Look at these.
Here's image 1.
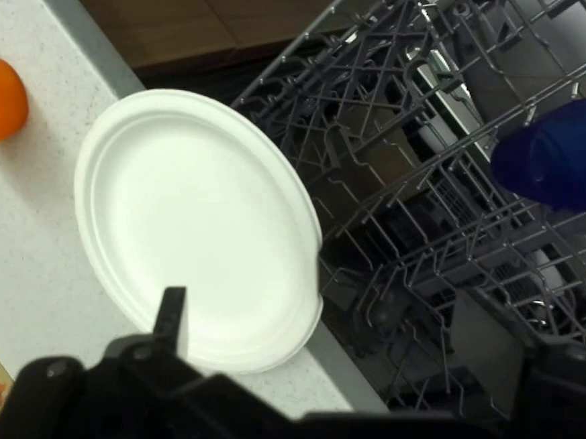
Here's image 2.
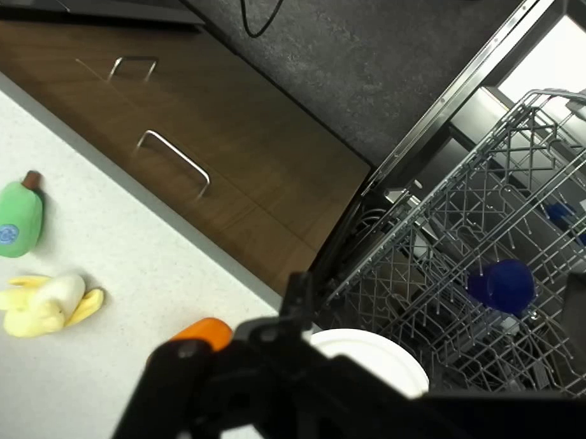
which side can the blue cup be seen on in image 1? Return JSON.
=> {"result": "right"}
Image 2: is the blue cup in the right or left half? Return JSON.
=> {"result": "right"}
